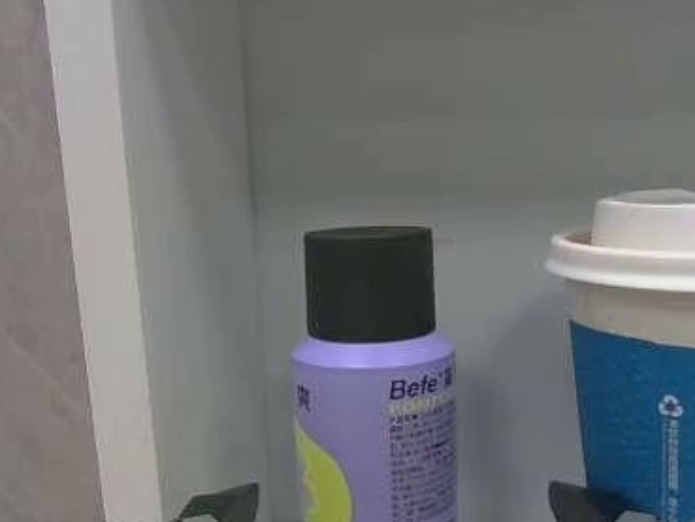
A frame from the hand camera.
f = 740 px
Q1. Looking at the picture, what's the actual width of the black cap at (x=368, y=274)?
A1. 3.2 cm.

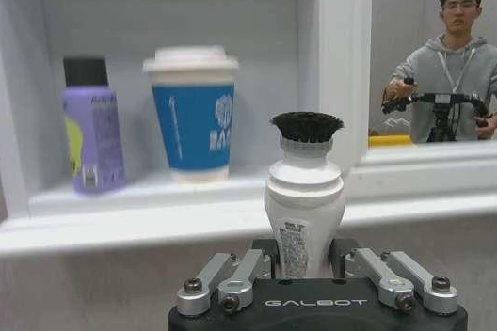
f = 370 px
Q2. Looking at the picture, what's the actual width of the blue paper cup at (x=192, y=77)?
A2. 6.8 cm.

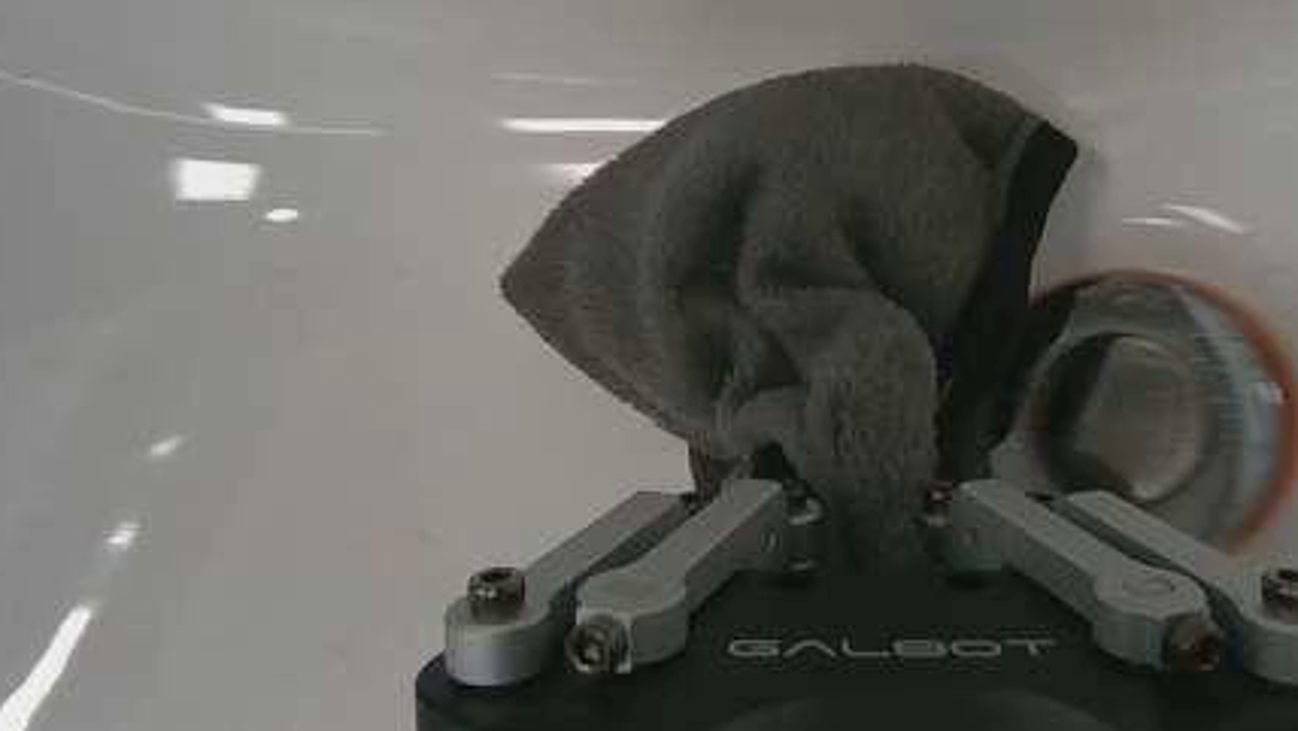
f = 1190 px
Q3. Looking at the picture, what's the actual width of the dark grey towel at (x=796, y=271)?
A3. 7.8 cm.

